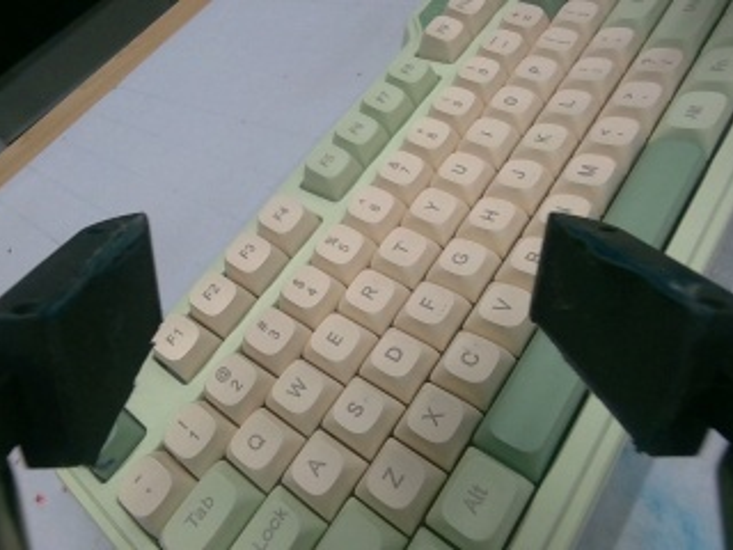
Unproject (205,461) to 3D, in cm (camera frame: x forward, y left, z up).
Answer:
(14.0, 4.7, -5.4)

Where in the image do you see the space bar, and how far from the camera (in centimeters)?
(537, 404), 13.0 centimeters

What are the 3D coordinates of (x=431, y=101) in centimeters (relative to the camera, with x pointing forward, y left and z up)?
(20.6, -2.6, 7.1)

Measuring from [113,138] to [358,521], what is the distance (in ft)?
0.990

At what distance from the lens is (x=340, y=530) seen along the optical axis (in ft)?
0.402

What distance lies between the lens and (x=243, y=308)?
16.7 centimetres

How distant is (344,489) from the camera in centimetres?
13.0

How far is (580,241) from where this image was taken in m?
0.093

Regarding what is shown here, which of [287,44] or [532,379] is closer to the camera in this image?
[532,379]

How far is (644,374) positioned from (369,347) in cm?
8.3

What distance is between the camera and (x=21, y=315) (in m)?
0.063

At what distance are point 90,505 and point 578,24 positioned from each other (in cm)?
25.0

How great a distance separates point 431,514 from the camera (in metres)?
0.123

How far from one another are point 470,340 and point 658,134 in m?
0.098

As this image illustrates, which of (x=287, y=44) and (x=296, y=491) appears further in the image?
(x=287, y=44)

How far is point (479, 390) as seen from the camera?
135mm

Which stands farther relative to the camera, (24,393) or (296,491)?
(296,491)

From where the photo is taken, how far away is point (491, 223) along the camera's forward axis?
16.3 centimetres
